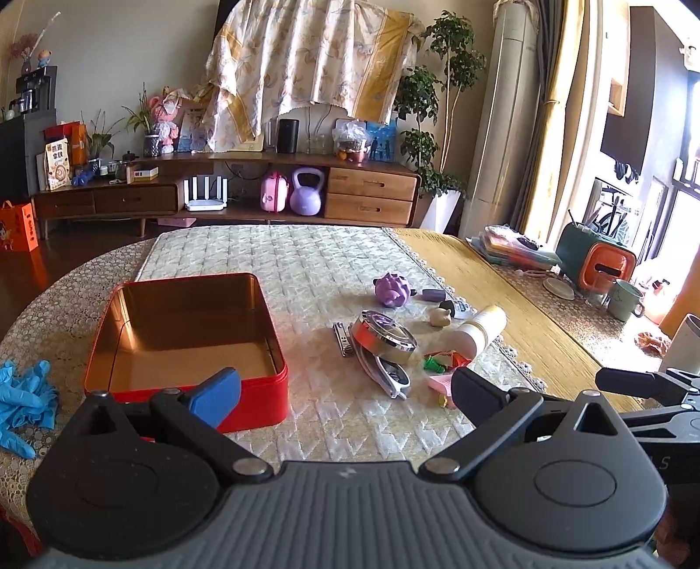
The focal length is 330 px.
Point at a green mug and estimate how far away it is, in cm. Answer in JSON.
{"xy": [625, 297], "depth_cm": 53.9}
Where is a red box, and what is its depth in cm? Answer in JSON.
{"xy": [171, 332], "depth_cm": 35.5}
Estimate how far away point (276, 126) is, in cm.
173.4
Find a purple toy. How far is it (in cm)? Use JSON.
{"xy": [392, 291], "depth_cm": 45.6}
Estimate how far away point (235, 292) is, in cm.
39.4
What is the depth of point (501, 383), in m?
0.36
